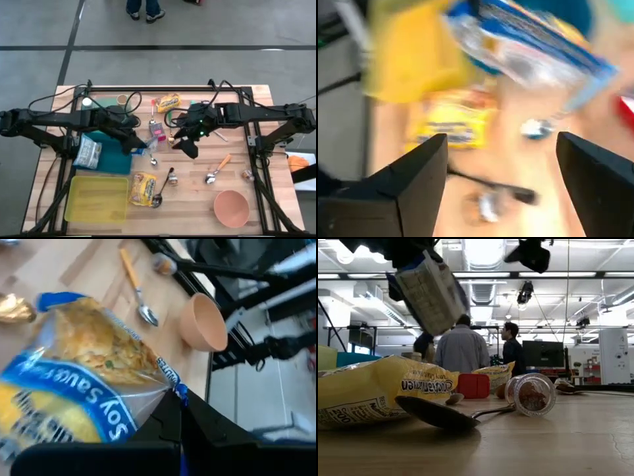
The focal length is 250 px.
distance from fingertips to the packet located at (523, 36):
10.2 centimeters
